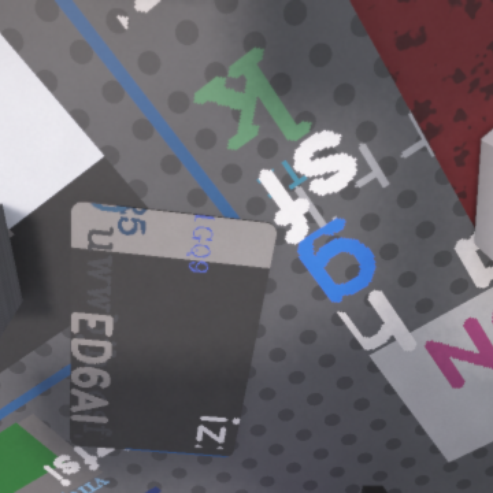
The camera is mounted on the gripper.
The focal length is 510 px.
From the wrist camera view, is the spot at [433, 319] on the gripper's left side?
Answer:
no
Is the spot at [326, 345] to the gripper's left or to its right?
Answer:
right
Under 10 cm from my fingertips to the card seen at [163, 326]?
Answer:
yes
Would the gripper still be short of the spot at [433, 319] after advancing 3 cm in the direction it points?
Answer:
yes
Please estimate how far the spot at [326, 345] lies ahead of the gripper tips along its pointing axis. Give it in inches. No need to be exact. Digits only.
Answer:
2
